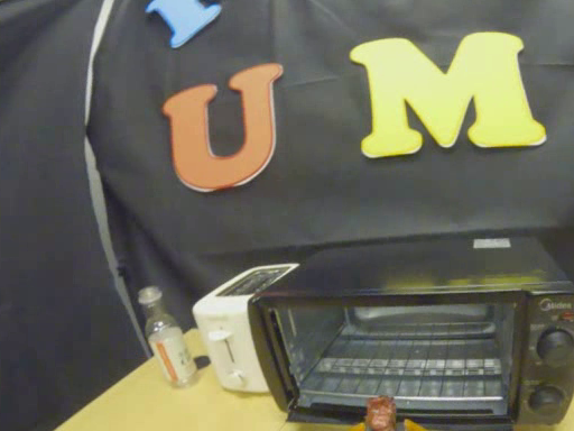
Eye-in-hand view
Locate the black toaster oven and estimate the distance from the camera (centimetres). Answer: column 434, row 335, 46.8 centimeters
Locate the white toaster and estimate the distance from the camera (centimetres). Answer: column 232, row 340, 47.5 centimeters
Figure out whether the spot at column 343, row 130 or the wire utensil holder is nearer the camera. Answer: not in this picture
